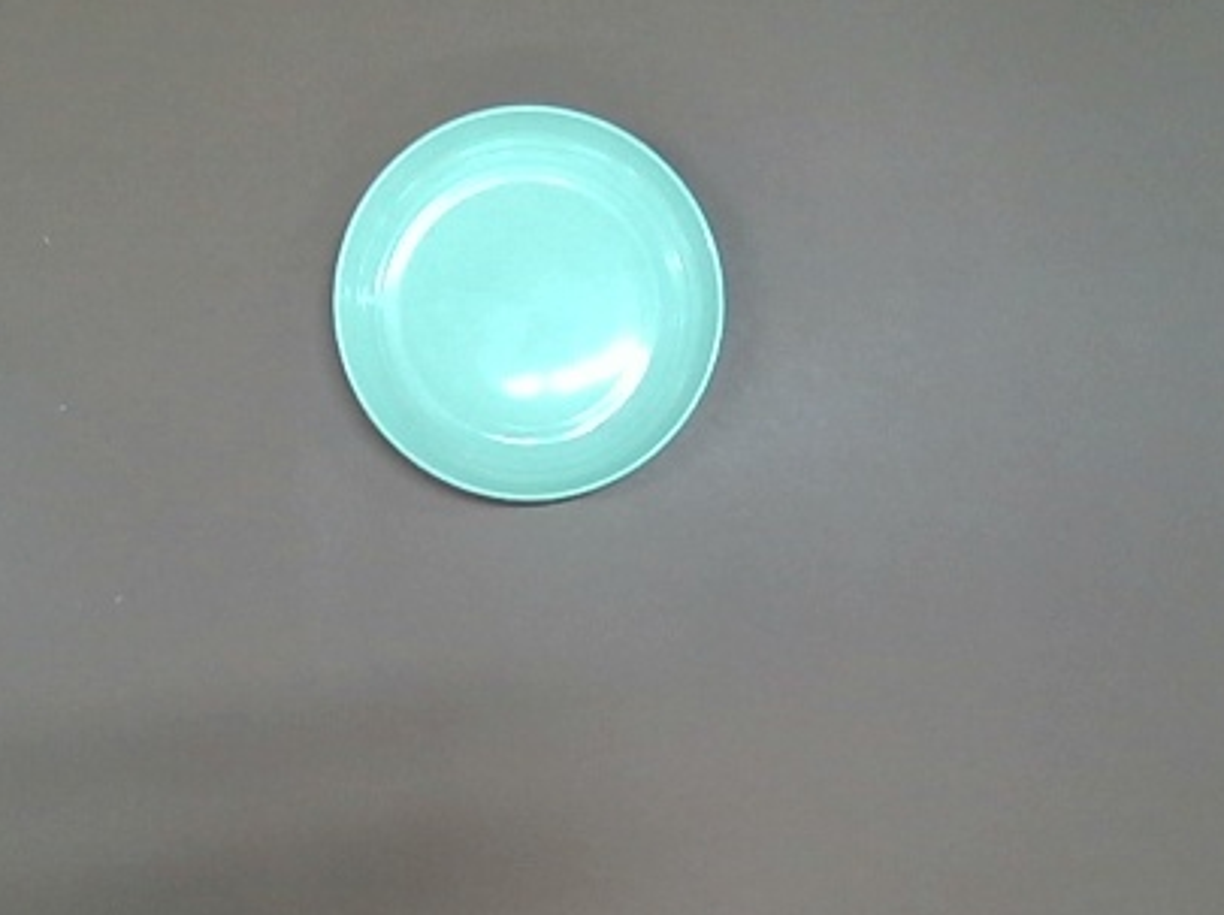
- What does the mint green plate measure across?
A. 196 mm
B. 276 mm
- A. 196 mm
